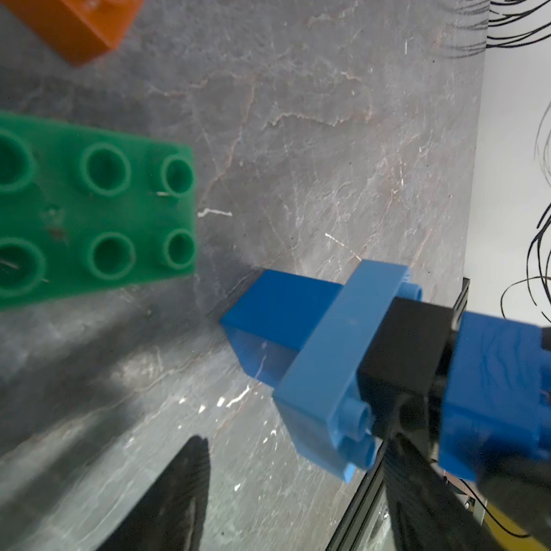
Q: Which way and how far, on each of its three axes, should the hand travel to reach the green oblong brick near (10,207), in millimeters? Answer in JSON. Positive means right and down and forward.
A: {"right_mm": -48, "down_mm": -71, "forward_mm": -9}
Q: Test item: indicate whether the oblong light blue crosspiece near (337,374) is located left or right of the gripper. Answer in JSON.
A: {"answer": "right"}
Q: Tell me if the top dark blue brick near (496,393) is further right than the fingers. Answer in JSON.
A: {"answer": true}
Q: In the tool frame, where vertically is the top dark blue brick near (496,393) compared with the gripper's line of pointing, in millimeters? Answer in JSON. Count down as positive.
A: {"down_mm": -27}
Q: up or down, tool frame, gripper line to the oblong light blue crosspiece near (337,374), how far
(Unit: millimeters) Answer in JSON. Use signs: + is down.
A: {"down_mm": -22}
